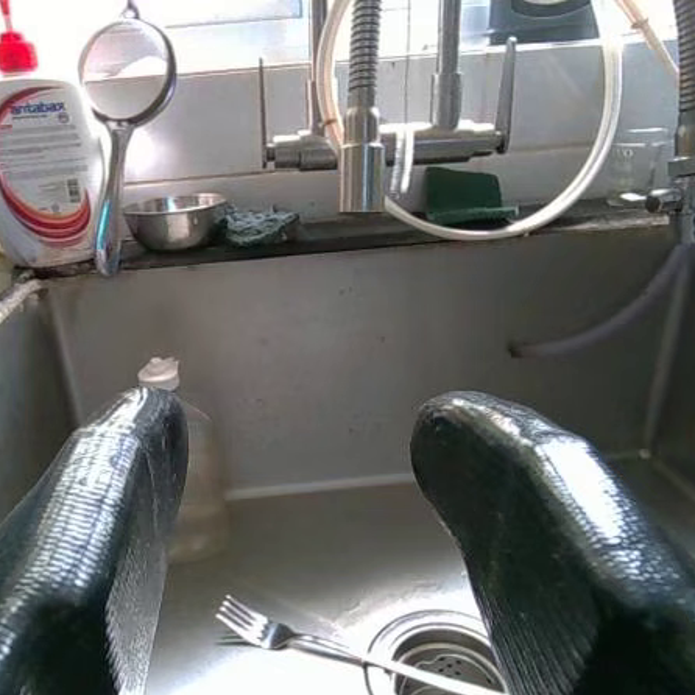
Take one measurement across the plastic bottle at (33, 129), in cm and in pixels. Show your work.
Real size ≈ 15.9 cm
Edges: (27, 40), (44, 266)
Apparent size = √((44 − 27)² + (266 − 40)²) = 227 px
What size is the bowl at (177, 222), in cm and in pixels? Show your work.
Real size ≈ 7.1 cm
Edges: (130, 228), (221, 218)
Apparent size = √((221 − 130)² + (228 − 218)²) = 92 px
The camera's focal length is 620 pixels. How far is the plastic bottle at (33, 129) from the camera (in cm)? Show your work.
Depth = focal length × real size / apparent size = 620 × 15.9 / 227 = 43.4 cm
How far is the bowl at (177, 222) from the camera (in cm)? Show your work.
Depth = focal length × real size / apparent size = 620 × 7.1 / 92 = 47.8 cm
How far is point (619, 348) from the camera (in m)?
0.542
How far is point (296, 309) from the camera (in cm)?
51.0
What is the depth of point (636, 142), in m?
0.502
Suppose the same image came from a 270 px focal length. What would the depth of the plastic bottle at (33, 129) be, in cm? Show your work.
Depth = focal length × real size / apparent size = 270 × 15.9 / 227 = 18.9 cm
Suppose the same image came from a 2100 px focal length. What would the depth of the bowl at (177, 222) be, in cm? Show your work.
Depth = focal length × real size / apparent size = 2100 × 7.1 / 92 = 162.1 cm
